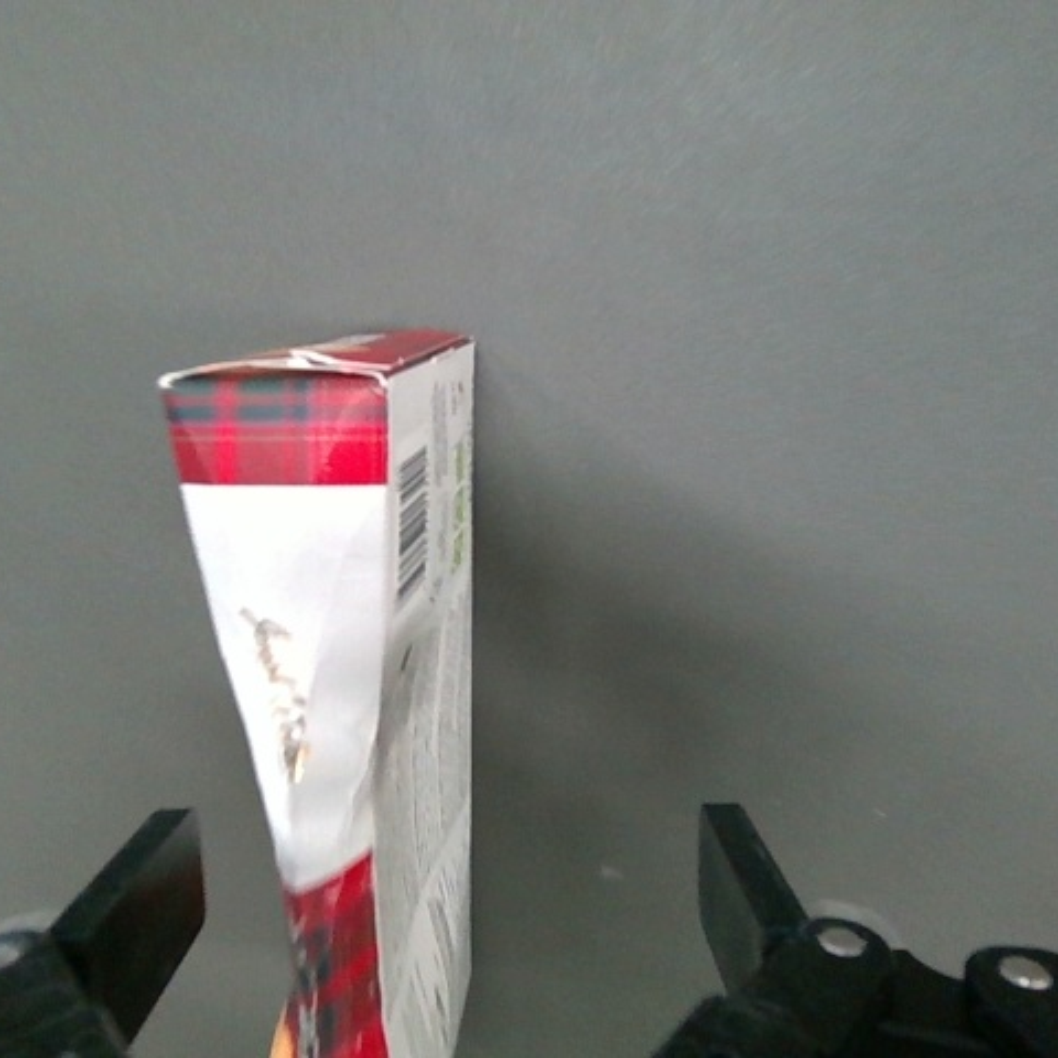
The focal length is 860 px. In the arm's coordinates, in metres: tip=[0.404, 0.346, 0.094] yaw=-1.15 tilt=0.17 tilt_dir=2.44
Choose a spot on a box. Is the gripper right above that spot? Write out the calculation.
Box: pixel (358, 664)
Spot straight below the gripper: (514, 635)
Offset right in the picture ≈ -0.016 m
Offset up in the picture ≈ 0.029 m (measured parallel to the ground, though from here the point appears below the landing spot)
Picture right, in the arm's axes = (cos(yaw), sin(yaw)) = (cos(-1.15), sin(-1.15)) = (0.408, -0.913)
Picture up, in the arm's axes = (-sin(yaw), cos(yaw)) = (0.913, 0.408)
Move = offset right · picture right + offset up · picture up = -0.016 · (0.408, -0.913) + 0.029 · (0.913, 0.408) = (0.020, 0.026) m
Goal = tip + move = (0.404, 0.346) + (0.020, 0.026) = (0.424, 0.372) m
Length of the move = √(0.020² + 0.026²) = 0.033 m
Lined up (within 0.02 m)? 0.033 ≥ 0.02, so no
